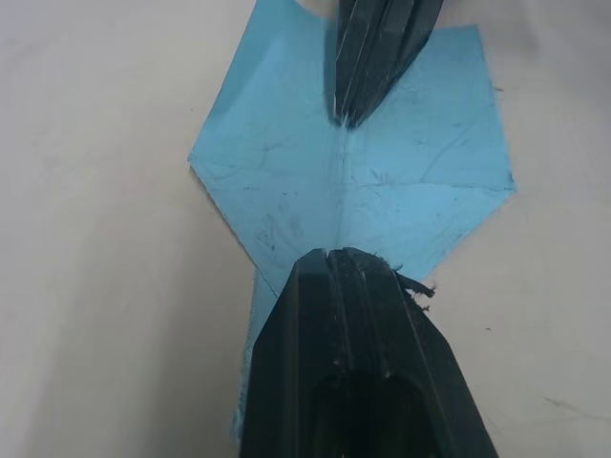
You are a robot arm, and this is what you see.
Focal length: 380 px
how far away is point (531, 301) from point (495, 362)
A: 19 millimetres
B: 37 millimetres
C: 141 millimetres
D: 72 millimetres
A
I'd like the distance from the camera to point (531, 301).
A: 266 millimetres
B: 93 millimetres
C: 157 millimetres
B
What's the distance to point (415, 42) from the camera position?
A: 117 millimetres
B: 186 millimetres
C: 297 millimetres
A
